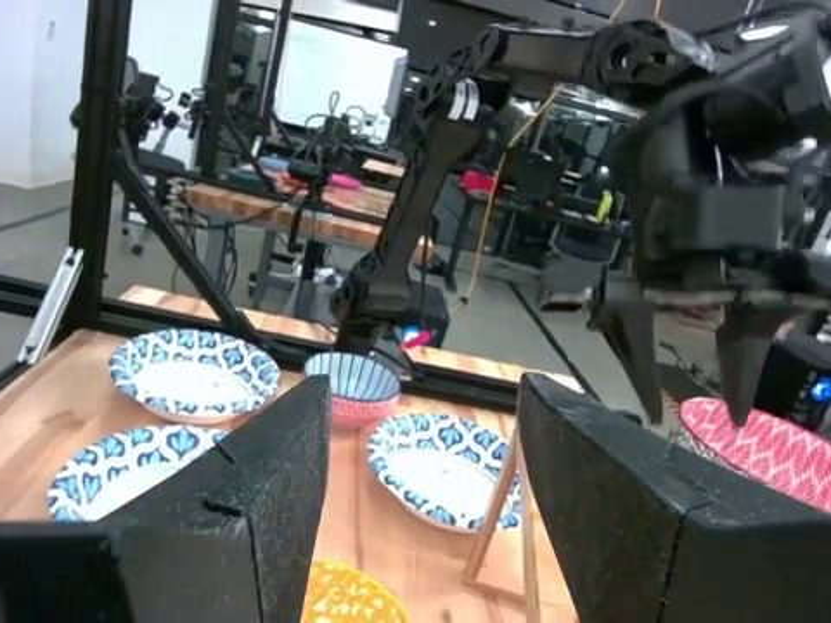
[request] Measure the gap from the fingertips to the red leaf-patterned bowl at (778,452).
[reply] 14.3 inches
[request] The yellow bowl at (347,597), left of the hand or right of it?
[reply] Left
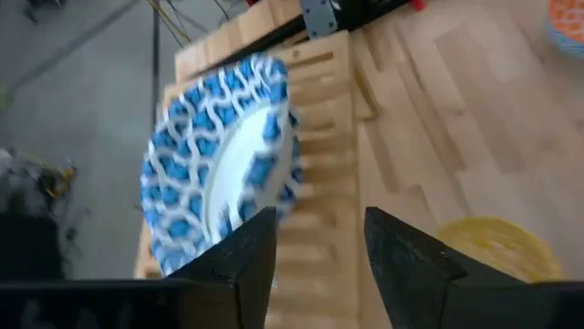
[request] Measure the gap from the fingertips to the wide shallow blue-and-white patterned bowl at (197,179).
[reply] 7.9 inches
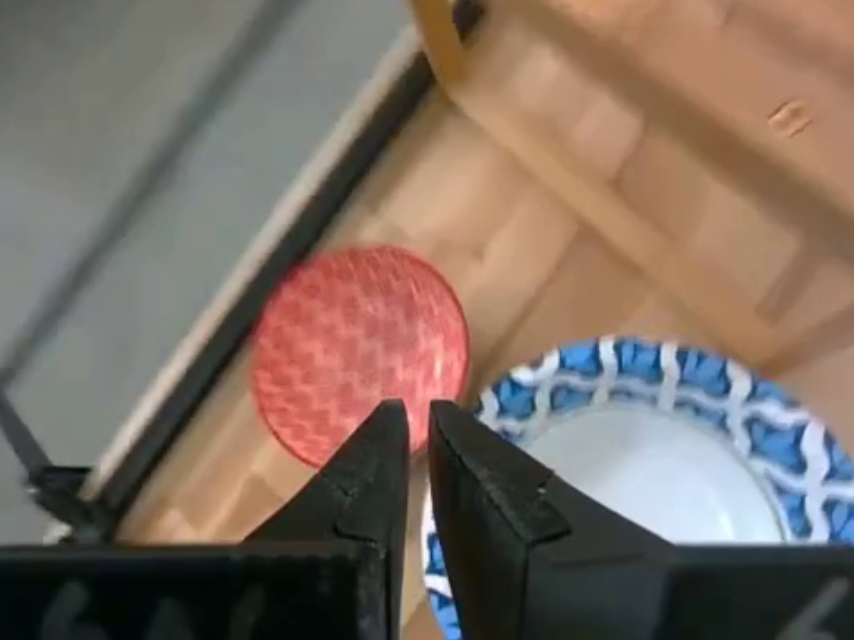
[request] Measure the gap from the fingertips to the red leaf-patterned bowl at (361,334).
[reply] 9.1 inches
